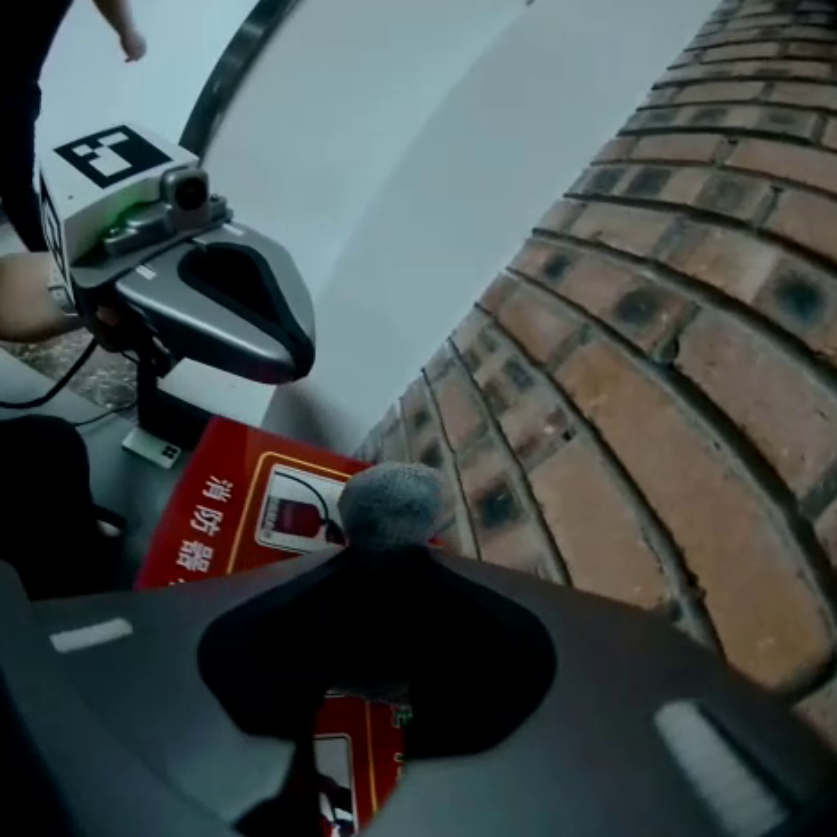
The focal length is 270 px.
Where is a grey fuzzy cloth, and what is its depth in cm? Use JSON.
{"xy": [391, 502], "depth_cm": 10.0}
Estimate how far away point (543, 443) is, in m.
0.180
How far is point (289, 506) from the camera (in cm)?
16.9
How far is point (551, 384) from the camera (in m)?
0.192
